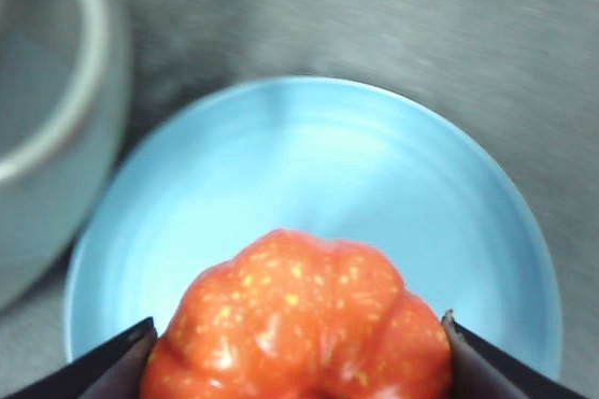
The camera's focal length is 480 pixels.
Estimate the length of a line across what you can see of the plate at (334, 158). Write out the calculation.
Actual span ≈ 18.8 cm
Edges: (93, 215), (538, 231)
Span in pixels = √((538 − 93)² + (231 − 215)²) = 445 px
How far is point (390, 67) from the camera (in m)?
0.243
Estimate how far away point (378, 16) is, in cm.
24.7
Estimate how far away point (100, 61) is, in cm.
11.3
